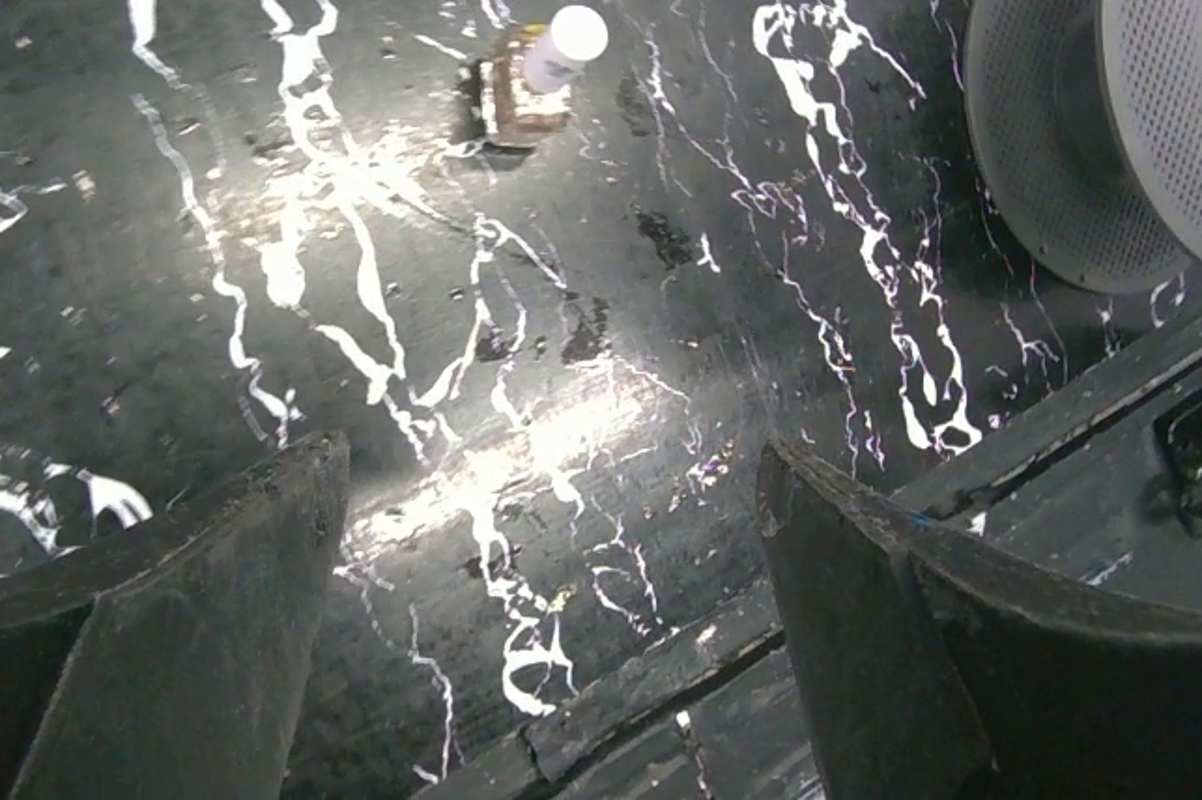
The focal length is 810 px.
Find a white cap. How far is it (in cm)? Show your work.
Position in the image: (572, 42)
Edges: (528, 83), (599, 13)
Span in the image = √((599 − 528)² + (83 − 13)²) = 100 px
Real span ≈ 3.0 cm
Depth = focal length × real span ÷ span in the image = 810 × 3.0 ÷ 100 = 24.3 cm
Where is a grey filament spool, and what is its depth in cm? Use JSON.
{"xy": [1167, 32], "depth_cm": 31.6}
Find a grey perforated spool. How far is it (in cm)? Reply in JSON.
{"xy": [1085, 221], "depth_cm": 39.1}
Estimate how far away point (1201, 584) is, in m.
0.428
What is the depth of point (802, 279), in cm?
33.7
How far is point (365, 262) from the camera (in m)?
0.275
